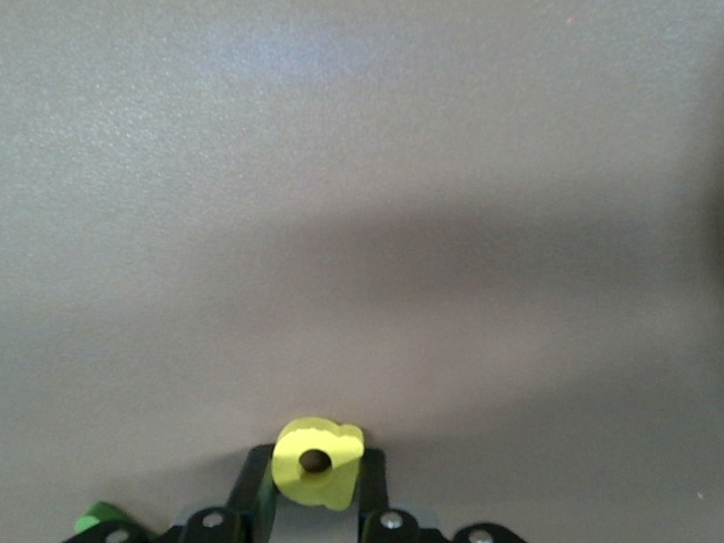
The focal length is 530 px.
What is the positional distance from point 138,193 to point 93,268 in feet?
0.084

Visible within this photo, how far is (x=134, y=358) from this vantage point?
0.500 feet

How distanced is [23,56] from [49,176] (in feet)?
0.103

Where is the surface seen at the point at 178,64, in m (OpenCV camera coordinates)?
(-0.048, -0.055, 0.139)

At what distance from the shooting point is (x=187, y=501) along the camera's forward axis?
0.524ft

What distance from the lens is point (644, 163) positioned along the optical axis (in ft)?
0.466

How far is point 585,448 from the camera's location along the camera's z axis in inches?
6.12

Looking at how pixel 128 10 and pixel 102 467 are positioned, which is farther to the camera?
pixel 102 467

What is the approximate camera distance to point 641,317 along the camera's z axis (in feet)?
0.488

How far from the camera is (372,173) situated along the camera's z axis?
0.143 meters

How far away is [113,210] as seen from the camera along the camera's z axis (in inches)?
5.73

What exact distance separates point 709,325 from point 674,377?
0.017 metres

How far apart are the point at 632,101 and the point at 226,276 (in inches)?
4.67

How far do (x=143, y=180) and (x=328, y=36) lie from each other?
0.063 meters

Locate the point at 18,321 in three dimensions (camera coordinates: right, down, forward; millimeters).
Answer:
(-101, 15, 151)

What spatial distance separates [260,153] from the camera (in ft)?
0.468

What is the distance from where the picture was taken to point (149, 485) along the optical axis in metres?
0.159

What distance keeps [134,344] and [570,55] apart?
0.472 ft

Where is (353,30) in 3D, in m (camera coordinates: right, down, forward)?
(-0.002, -0.062, 0.138)
